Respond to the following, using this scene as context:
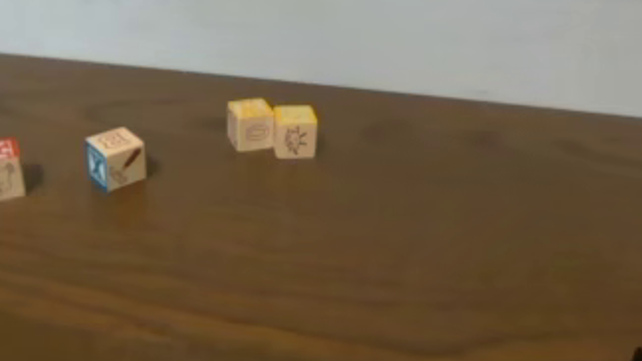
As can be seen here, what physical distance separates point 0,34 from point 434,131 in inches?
16.71

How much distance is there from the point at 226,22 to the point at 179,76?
6.8 cm

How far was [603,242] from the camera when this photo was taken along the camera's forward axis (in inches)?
16.56

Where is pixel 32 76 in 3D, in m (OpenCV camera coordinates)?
(-0.265, -0.096, 0.575)

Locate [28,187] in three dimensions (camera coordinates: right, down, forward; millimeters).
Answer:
(-198, 5, 426)

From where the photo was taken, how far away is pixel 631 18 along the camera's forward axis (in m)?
0.546

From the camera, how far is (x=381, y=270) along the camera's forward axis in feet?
1.248

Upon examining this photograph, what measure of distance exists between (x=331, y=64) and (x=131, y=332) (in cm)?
33.9

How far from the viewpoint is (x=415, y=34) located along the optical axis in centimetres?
56.9

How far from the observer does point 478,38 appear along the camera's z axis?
565 millimetres

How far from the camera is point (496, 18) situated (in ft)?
1.823

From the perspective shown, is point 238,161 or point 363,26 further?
point 363,26

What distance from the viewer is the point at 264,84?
597 mm

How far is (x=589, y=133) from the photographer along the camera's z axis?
0.552 meters

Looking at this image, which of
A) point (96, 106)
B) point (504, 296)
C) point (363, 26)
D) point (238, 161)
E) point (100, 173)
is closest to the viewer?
point (504, 296)

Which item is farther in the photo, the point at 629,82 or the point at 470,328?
the point at 629,82

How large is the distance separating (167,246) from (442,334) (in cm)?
16.7

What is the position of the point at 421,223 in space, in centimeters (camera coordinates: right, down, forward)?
(6.4, 2.7, 42.3)

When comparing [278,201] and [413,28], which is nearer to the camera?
[278,201]

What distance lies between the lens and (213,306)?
0.344 m

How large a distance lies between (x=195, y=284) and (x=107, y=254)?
59mm

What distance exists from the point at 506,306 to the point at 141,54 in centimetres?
41.1

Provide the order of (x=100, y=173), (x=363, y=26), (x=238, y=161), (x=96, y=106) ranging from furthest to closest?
(x=363, y=26) → (x=96, y=106) → (x=238, y=161) → (x=100, y=173)
